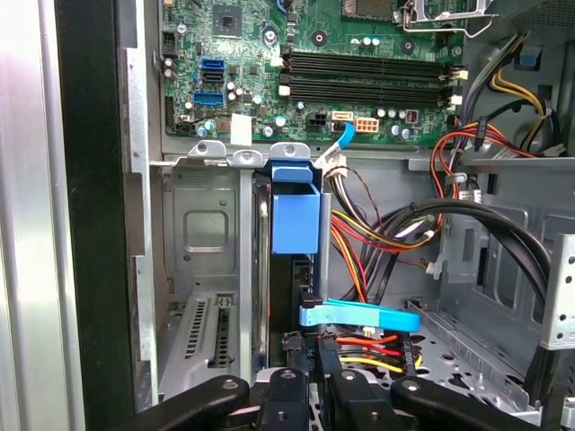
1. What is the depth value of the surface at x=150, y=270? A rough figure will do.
I'd estimate 0.14 m.
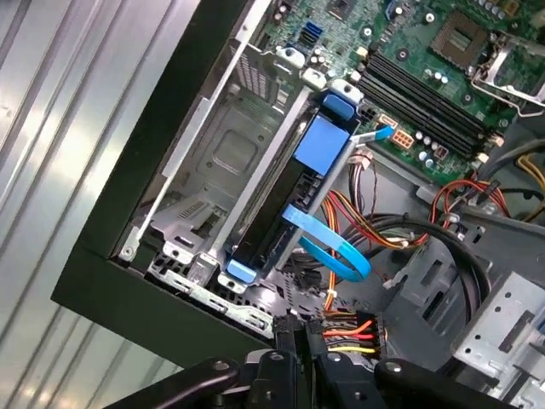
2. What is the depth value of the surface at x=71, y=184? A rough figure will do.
I'd estimate 0.34 m.
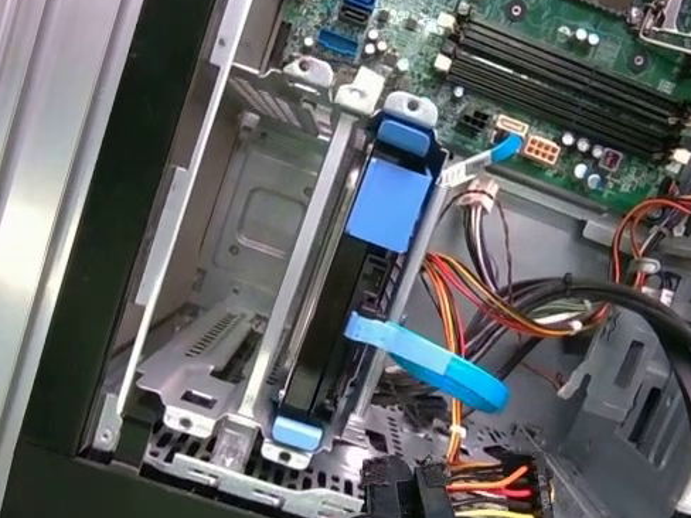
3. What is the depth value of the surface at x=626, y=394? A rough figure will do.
I'd estimate 0.29 m.
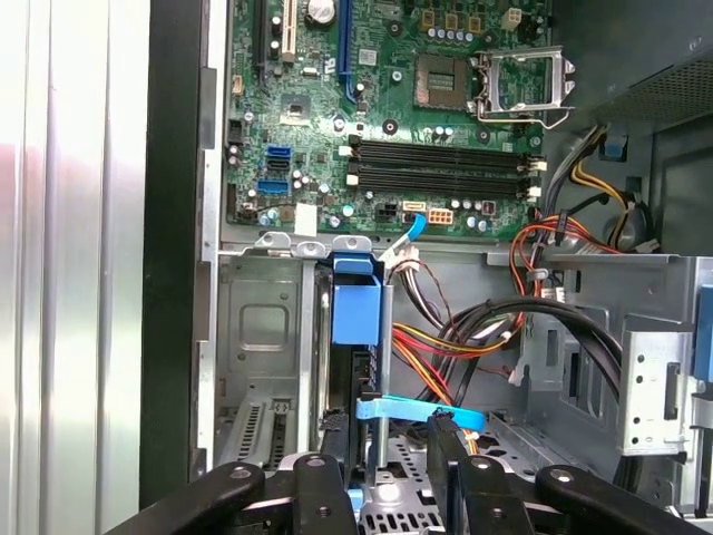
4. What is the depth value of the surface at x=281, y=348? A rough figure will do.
I'd estimate 0.35 m.
